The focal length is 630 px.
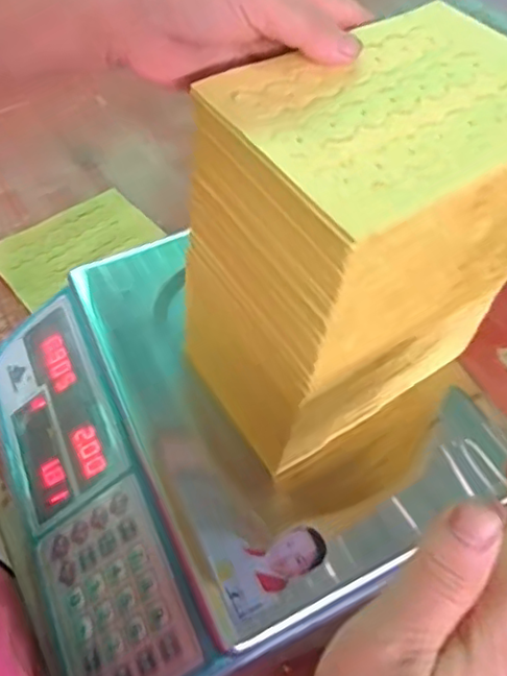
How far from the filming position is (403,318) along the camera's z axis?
0.328 m

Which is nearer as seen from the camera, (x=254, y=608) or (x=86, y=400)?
(x=254, y=608)

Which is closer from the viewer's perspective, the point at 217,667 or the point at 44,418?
the point at 217,667

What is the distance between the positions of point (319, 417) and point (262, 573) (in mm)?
93

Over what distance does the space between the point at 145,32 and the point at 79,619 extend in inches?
13.55

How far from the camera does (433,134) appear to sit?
27.2cm

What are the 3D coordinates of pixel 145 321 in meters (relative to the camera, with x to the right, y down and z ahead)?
(-0.082, -0.014, 0.477)

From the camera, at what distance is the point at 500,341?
1.940 feet

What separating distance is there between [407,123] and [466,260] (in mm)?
80

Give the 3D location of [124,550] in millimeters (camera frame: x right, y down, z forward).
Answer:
(-82, 131, 414)

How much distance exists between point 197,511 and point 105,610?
0.266 ft

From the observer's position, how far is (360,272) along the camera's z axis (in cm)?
25.9

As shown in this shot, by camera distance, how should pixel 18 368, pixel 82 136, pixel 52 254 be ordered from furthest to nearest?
pixel 82 136 > pixel 52 254 > pixel 18 368

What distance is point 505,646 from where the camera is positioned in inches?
8.93

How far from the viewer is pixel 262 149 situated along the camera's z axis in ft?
0.859

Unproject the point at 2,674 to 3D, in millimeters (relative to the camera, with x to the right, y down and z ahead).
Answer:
(-116, 153, 308)

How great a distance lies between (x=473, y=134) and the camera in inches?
10.68

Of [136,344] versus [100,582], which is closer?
[100,582]

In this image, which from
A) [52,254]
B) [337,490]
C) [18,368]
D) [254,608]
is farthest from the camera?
[52,254]

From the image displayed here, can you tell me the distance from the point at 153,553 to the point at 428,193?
0.910ft

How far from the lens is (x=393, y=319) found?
321mm

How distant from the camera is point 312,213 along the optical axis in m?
0.247

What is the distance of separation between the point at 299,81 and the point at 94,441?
0.943 feet
